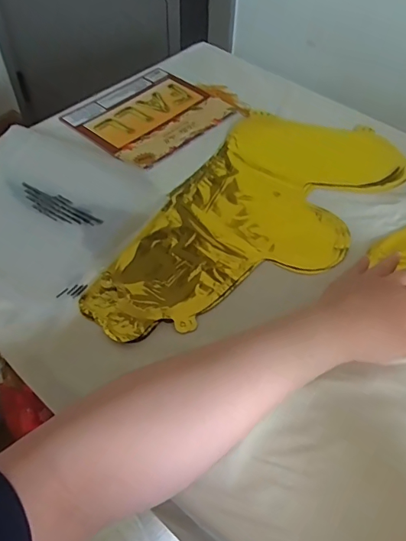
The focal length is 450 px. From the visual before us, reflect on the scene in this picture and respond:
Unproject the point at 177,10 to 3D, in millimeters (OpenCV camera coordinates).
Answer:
(-61, -613, 1098)

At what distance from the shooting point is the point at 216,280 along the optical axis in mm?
466

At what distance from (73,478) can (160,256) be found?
248 millimetres

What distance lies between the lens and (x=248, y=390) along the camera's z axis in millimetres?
334

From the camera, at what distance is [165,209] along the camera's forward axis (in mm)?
523

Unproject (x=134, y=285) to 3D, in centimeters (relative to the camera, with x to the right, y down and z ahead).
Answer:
(-7.0, 1.5, 46.0)

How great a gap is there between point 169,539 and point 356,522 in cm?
27.4

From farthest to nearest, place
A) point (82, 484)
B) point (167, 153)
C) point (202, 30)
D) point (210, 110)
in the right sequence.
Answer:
point (202, 30)
point (210, 110)
point (167, 153)
point (82, 484)

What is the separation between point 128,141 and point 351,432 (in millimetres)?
463

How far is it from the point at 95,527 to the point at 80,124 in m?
0.522

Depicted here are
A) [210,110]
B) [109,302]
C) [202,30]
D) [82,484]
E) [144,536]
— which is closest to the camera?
[82,484]

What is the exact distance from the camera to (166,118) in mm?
662

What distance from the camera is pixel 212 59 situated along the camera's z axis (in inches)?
29.05

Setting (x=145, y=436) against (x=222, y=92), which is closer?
(x=145, y=436)

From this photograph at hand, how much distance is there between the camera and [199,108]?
0.675 meters

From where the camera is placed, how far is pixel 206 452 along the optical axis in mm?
327

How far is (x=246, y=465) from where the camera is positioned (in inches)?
13.57

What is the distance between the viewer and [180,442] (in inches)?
12.43

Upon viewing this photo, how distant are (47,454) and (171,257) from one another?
0.801ft

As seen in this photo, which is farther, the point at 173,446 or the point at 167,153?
the point at 167,153

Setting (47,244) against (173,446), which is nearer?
(173,446)

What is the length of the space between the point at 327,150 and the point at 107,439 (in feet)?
1.564

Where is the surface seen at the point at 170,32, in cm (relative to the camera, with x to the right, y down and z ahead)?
(-7.7, -57.6, 112.4)
